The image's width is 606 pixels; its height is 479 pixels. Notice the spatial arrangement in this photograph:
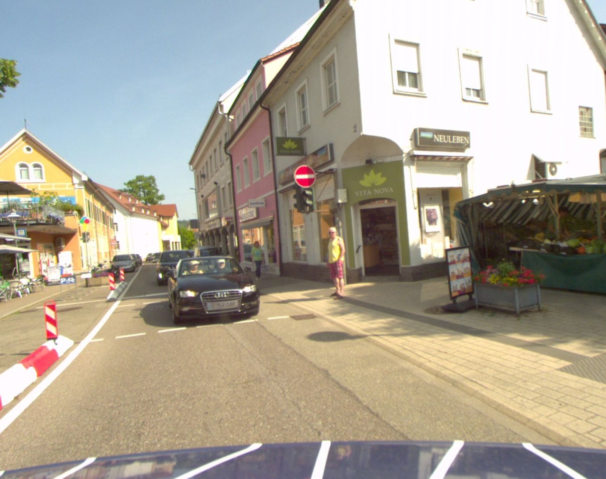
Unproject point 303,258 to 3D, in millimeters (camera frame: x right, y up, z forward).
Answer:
(58, -763, 15510)

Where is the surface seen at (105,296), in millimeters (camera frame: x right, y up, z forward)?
(-7825, -2294, 16215)

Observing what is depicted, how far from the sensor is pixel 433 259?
11.6m

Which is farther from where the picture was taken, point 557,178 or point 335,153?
point 557,178

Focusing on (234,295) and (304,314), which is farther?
(304,314)

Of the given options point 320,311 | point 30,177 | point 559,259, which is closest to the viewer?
point 559,259

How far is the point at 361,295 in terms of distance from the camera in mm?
10252

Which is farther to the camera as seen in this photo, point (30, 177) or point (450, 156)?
point (30, 177)

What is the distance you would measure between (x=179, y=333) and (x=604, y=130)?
671 inches

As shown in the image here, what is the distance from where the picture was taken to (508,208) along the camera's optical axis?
11.0m

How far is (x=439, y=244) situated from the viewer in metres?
11.9

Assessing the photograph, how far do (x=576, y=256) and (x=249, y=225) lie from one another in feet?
56.3

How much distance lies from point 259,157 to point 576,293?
15.2 metres

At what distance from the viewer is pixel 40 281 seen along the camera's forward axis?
2086 cm

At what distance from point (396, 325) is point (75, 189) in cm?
3990

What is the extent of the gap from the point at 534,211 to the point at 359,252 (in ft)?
17.6

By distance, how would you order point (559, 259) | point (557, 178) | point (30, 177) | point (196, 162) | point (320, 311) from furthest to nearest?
point (196, 162), point (30, 177), point (557, 178), point (320, 311), point (559, 259)

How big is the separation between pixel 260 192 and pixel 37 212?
1468cm

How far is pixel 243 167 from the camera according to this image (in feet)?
74.9

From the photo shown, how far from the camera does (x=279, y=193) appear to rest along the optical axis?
1623 centimetres

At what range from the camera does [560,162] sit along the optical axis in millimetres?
13078

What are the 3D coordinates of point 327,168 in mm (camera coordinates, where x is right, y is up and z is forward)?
(813, 2197, 12171)

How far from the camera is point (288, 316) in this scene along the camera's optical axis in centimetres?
918
